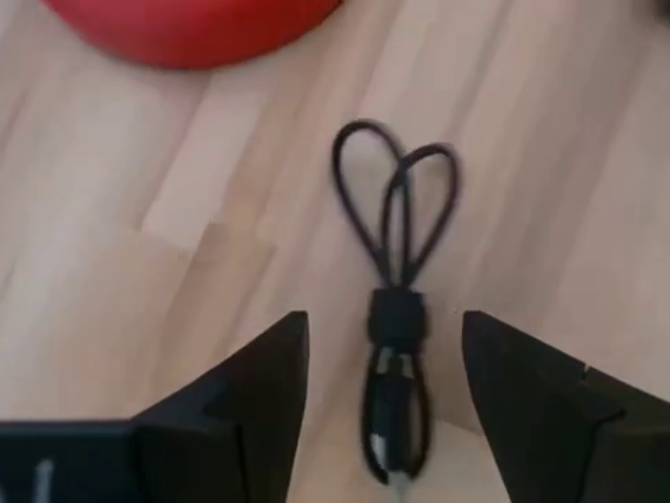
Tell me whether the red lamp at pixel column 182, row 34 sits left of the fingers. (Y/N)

Y.

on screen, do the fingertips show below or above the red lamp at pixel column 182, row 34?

Below.

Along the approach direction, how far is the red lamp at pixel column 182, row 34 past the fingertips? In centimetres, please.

7.7

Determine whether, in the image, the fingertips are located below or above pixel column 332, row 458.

Above.

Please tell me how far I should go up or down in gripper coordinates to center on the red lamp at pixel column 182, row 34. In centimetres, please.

7.5 up

